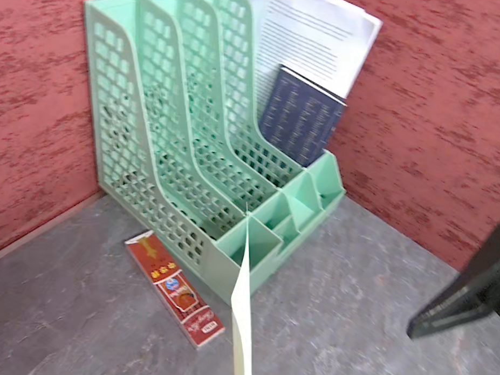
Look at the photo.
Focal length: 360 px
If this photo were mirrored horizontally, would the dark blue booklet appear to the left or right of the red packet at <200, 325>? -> Left
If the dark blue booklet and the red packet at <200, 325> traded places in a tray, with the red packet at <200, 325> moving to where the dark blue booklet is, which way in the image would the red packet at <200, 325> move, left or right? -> Right
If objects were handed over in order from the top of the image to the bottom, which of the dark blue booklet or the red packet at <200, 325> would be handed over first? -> The dark blue booklet
